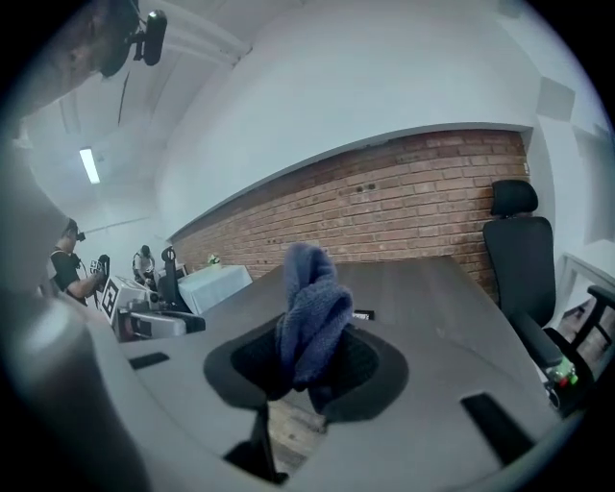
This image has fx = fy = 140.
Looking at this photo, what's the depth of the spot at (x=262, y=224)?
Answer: roughly 1189 millimeters
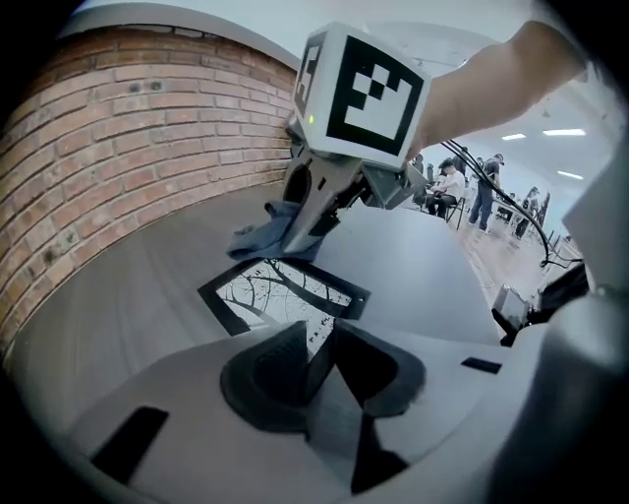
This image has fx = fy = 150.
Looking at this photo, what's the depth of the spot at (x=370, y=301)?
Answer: roughly 148 millimeters
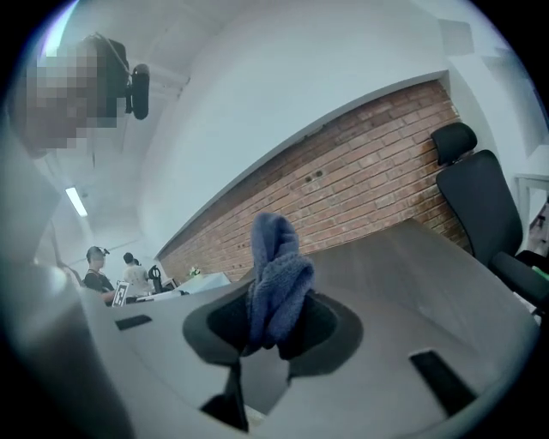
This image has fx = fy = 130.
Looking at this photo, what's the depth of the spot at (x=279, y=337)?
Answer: roughly 67 millimeters
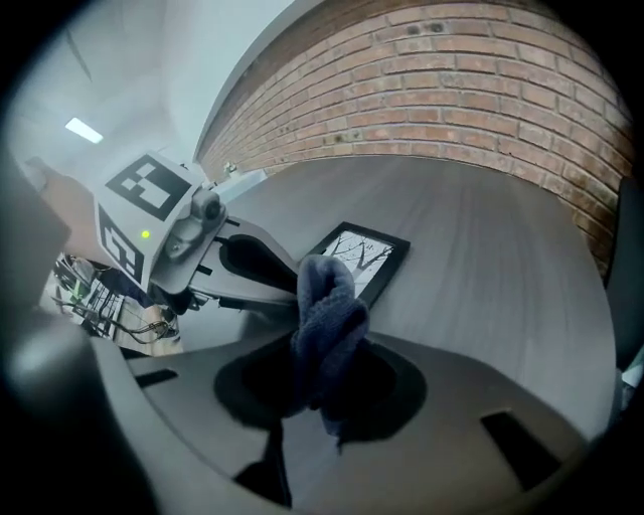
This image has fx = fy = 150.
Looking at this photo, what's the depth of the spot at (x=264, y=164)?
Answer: roughly 1102 millimeters
